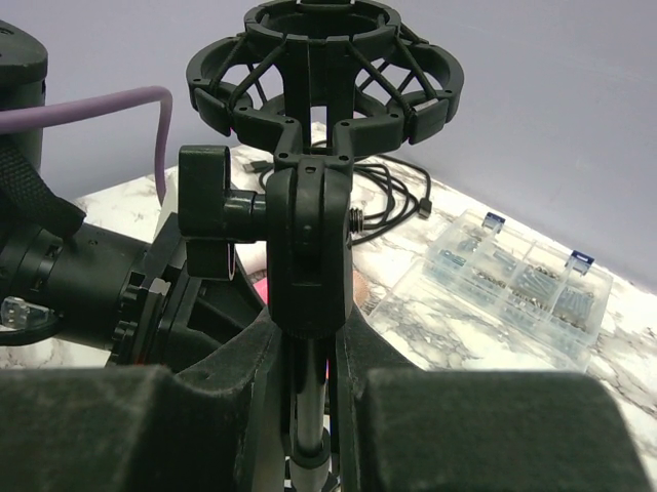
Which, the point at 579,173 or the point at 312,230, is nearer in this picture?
the point at 312,230

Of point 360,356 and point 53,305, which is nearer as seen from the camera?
point 360,356

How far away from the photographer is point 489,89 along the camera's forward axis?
585 millimetres

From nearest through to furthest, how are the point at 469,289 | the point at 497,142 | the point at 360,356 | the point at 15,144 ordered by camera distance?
1. the point at 360,356
2. the point at 15,144
3. the point at 469,289
4. the point at 497,142

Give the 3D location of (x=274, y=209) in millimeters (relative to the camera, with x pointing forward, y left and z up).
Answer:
(88, 12, 8)

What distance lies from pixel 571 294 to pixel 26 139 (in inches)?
21.20

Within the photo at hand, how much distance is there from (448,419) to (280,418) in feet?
0.216

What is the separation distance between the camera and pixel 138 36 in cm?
53.7

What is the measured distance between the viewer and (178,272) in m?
0.180

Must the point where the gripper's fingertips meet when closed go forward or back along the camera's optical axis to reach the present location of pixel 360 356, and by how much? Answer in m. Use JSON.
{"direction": "back", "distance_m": 0.064}

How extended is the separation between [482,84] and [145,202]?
1.676 ft

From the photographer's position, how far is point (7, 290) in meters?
0.163

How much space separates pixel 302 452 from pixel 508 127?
0.591 m

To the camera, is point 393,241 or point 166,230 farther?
point 393,241

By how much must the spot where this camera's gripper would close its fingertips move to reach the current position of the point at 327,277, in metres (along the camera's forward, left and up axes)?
(-0.057, -0.005, 0.013)

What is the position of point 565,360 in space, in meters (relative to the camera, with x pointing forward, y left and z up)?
(0.429, -0.251, -0.121)

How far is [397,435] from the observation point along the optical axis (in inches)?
1.22

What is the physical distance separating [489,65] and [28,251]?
0.596 metres

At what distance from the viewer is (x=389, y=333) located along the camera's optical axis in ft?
1.407

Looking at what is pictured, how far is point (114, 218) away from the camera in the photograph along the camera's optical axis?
0.515m

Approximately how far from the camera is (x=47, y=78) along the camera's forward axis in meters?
0.483

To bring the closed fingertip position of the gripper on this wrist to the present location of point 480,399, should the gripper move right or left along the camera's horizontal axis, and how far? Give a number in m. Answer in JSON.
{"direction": "right", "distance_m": 0.018}

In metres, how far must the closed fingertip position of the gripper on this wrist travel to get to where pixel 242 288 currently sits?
0.072

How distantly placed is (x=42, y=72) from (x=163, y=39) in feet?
1.641

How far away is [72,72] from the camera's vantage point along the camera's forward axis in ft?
1.641

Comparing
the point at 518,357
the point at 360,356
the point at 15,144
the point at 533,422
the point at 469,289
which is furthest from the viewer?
the point at 469,289

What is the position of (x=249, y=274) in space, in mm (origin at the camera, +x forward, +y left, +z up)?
(451, 91, -29)
